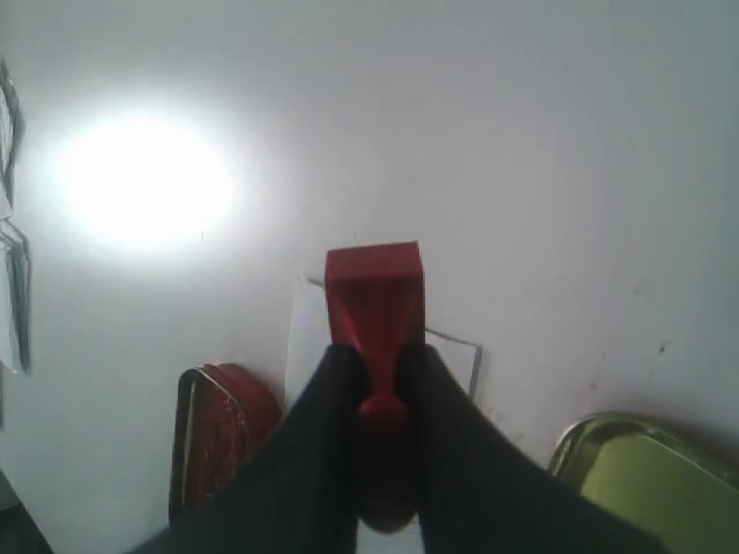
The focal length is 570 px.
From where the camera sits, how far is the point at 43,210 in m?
0.58

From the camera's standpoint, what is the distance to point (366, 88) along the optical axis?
25.9cm

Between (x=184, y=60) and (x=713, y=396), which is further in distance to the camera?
(x=184, y=60)

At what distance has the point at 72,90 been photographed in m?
0.52

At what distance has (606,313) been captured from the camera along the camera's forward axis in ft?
0.60

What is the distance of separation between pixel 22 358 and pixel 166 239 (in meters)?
0.44

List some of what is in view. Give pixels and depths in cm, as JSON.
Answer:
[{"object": "white paper", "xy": [306, 327], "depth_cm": 29.3}, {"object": "gold-coloured tin lid", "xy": [652, 473], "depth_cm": 17.3}, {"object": "open red ink tin", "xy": [216, 433], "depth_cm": 34.4}, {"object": "red stamp", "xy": [375, 294], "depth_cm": 11.2}]

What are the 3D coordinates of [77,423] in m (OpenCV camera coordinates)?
(-0.278, 0.167, 0.551)

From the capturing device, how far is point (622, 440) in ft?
0.59

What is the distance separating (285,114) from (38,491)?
0.63 metres

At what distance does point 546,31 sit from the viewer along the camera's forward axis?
0.20 metres

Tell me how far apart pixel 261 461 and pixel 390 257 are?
0.05 metres

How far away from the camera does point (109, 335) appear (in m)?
0.48

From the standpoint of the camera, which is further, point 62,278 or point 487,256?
point 62,278

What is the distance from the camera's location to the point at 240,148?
331mm

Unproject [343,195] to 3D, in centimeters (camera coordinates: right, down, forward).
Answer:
(-1.2, -2.6, 27.0)

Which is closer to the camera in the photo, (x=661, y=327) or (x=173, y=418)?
(x=661, y=327)

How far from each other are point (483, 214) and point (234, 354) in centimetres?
19.0
